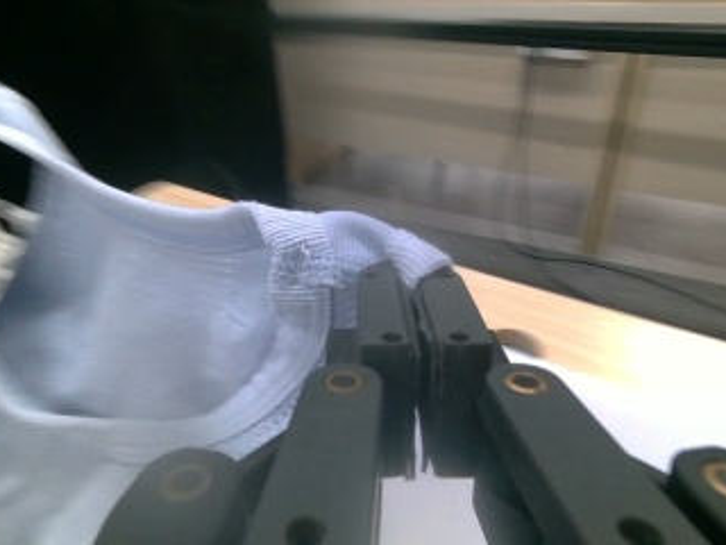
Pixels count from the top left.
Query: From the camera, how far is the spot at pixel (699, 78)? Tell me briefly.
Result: From where the picture was taken, the spot at pixel (699, 78) is about 108.7 centimetres away.
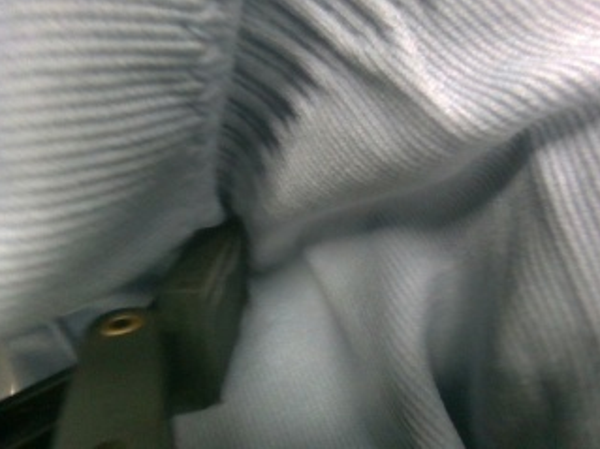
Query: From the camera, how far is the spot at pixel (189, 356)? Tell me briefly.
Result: From where the picture was taken, the spot at pixel (189, 356) is about 6.8 centimetres away.
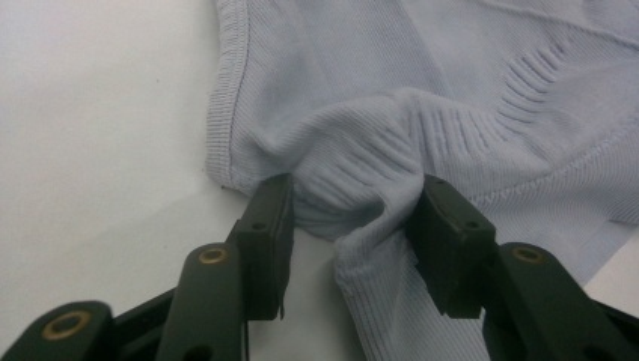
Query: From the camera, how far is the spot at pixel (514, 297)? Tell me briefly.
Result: From where the picture was taken, the spot at pixel (514, 297) is about 6.0 centimetres away.
